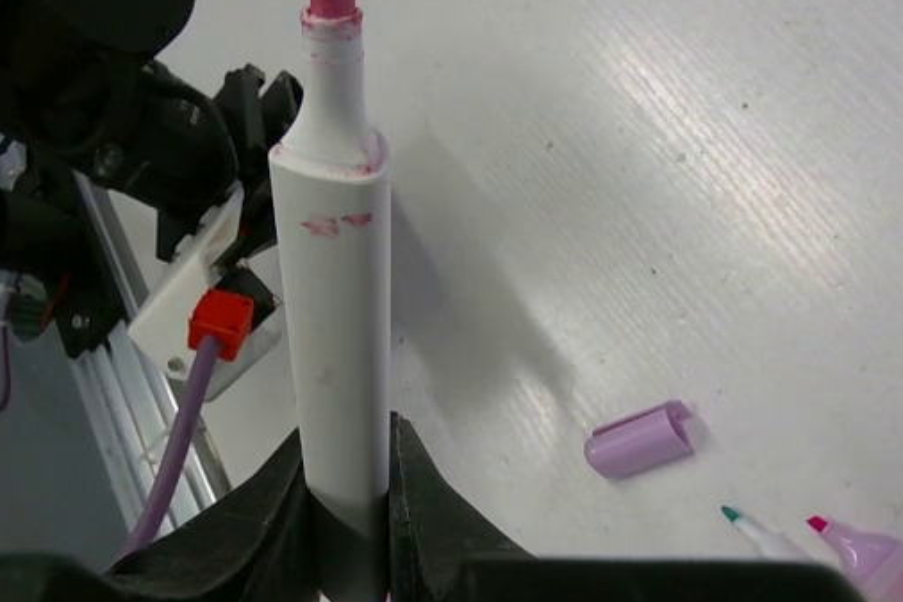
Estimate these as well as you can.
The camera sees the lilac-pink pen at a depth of 9.8 in.
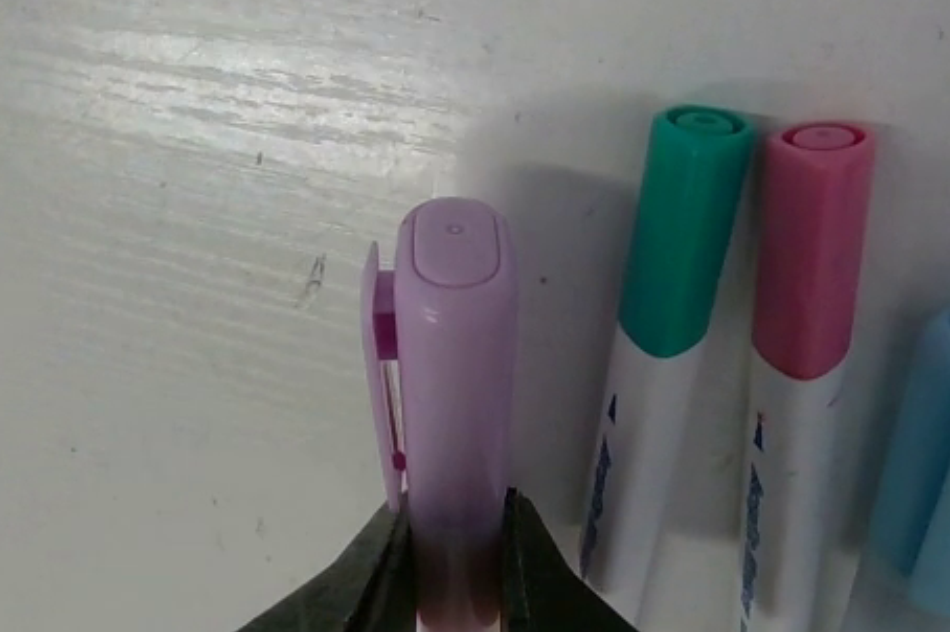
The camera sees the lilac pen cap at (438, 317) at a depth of 3.7 in.
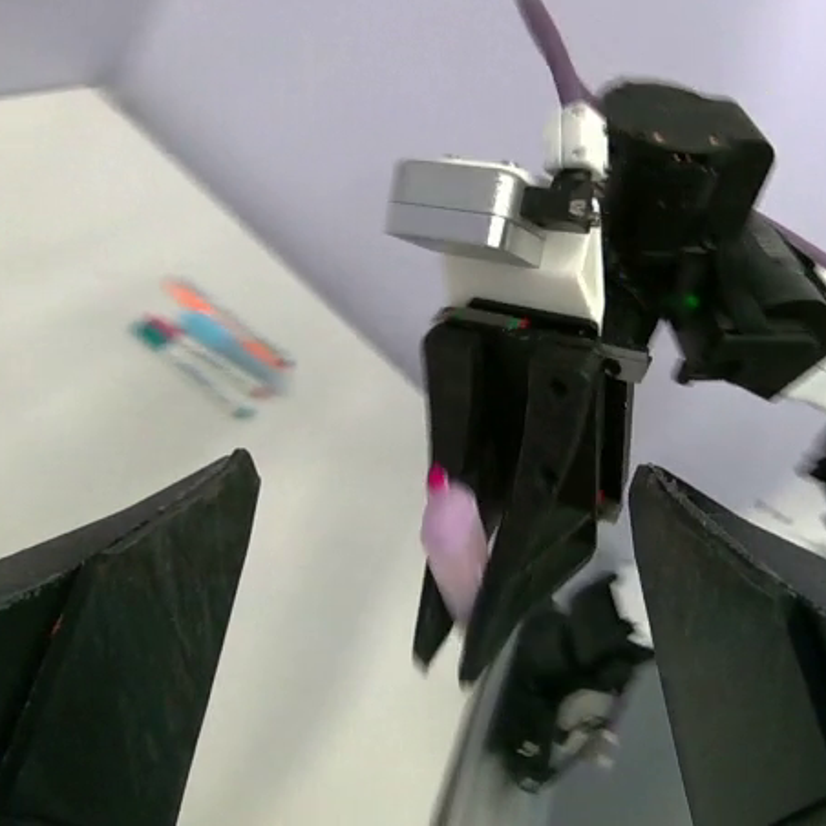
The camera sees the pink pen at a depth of 9.7 in.
